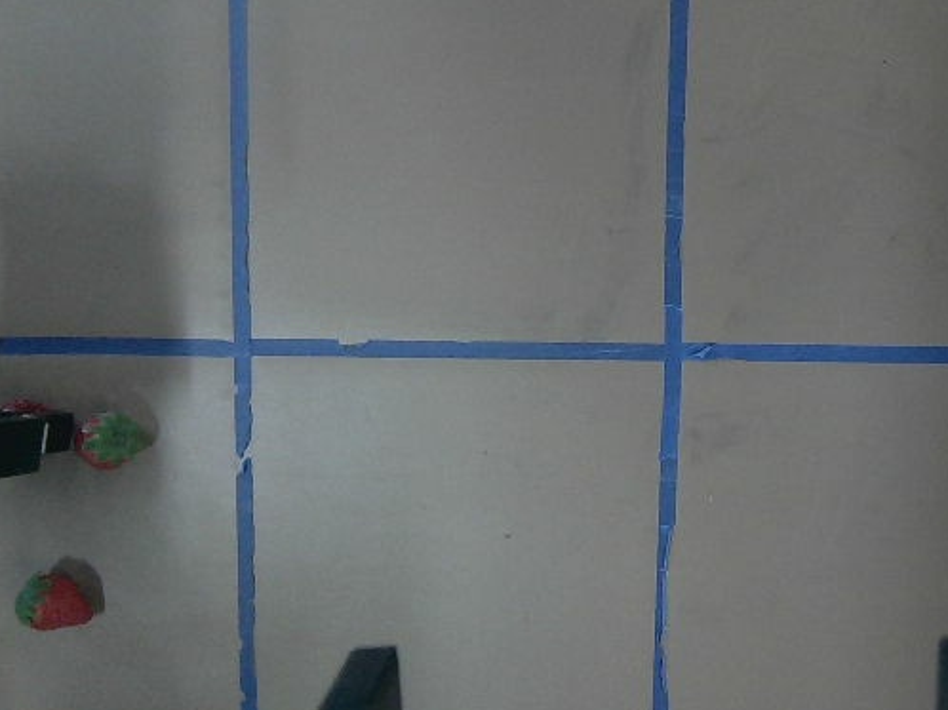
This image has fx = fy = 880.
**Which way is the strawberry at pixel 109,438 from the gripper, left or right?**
left

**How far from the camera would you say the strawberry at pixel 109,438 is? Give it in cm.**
47.8

